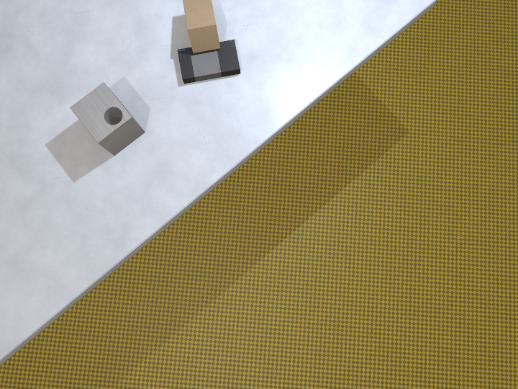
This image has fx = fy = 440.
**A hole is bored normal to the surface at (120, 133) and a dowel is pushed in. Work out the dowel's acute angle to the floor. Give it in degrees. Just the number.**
0

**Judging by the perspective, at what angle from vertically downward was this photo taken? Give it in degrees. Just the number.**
9

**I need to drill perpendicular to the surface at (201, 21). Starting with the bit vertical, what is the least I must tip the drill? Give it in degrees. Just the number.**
20

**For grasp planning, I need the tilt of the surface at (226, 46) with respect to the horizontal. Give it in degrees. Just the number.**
0

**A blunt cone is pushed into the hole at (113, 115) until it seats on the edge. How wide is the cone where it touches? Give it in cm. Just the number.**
2.8

